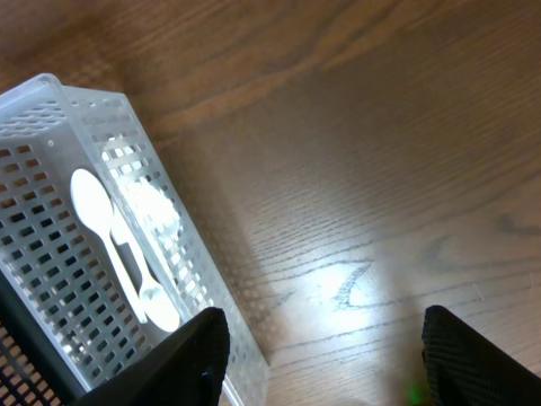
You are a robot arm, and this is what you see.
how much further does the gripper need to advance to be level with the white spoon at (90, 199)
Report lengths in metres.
0.248m or so.

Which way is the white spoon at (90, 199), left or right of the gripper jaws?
The white spoon at (90, 199)? left.

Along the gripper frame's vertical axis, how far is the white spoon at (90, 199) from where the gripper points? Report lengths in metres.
Shift 0.073m down.

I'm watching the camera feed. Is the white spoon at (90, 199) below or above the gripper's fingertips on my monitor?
The white spoon at (90, 199) appears above the gripper's fingertips in the 2D image.

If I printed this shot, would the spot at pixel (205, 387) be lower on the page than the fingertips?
Yes.

